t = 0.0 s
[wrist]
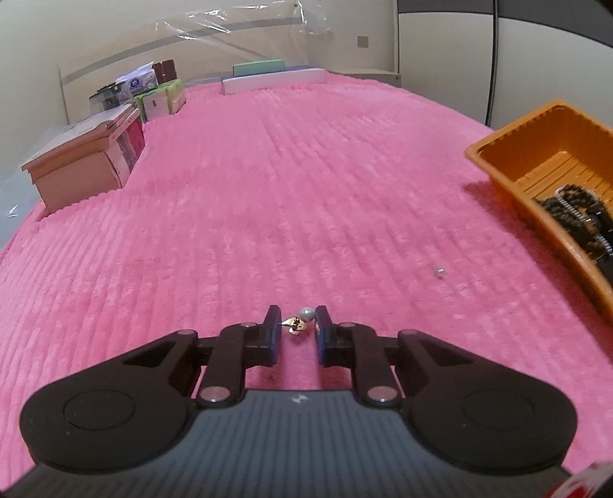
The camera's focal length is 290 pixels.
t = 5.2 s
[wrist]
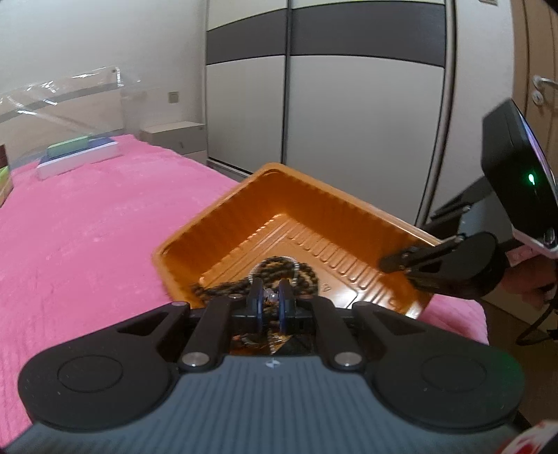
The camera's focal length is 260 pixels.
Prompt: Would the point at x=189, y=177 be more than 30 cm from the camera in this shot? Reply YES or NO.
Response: YES

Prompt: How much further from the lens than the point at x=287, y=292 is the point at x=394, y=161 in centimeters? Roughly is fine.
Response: 94 cm

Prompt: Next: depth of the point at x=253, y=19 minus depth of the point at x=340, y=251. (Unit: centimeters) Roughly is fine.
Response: 97 cm

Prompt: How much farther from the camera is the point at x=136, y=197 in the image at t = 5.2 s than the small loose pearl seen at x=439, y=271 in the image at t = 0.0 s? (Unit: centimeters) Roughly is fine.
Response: 33 cm

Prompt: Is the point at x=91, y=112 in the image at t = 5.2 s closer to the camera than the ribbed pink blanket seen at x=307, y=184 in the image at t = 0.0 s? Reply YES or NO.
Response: NO

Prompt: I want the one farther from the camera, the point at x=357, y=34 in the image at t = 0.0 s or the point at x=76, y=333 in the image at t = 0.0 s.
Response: The point at x=357, y=34 in the image at t = 0.0 s

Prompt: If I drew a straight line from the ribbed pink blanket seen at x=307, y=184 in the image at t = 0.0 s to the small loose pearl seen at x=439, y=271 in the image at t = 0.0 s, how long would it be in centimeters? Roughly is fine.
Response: 17 cm

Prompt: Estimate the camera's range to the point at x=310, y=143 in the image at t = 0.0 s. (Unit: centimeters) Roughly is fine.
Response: 39 cm

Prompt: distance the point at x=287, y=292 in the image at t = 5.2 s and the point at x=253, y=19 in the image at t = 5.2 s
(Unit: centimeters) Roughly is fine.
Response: 173 cm

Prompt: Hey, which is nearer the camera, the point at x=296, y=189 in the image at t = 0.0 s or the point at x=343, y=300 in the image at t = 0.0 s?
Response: The point at x=343, y=300 in the image at t = 0.0 s

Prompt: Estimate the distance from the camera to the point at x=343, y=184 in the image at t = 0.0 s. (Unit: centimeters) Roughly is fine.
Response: 29 cm

